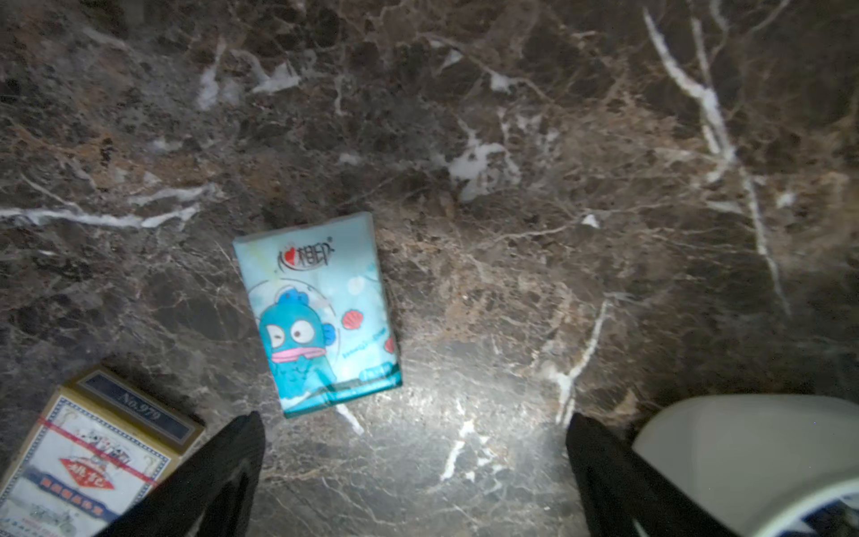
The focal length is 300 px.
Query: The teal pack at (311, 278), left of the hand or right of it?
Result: left
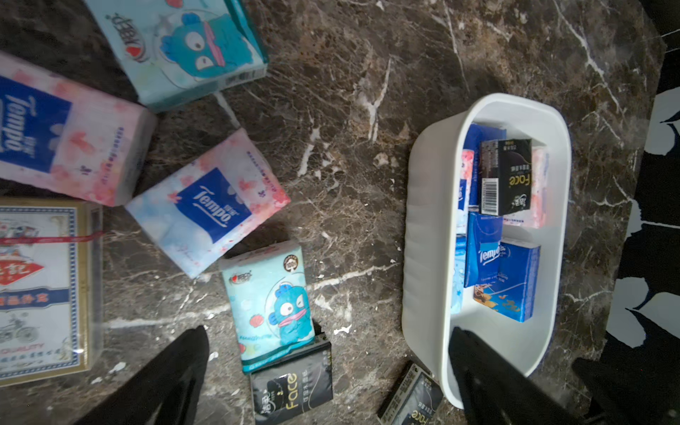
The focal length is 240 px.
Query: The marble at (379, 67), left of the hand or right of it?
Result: right
